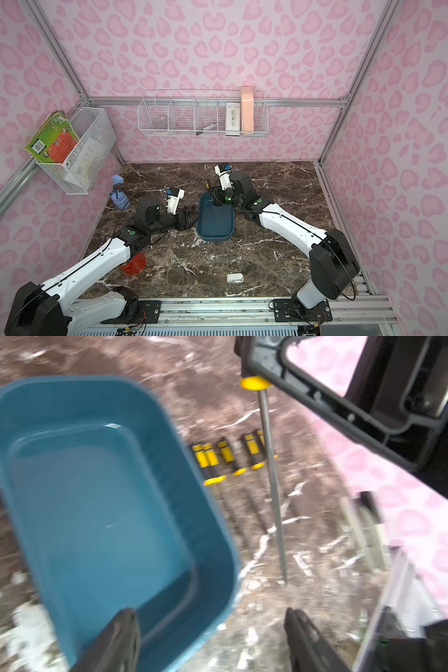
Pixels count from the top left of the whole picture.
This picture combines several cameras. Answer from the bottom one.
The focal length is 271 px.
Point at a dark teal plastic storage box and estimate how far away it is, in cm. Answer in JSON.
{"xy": [101, 515], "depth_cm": 27.7}
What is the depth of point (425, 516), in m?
0.63
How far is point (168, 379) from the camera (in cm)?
43.1
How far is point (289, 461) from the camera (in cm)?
54.0
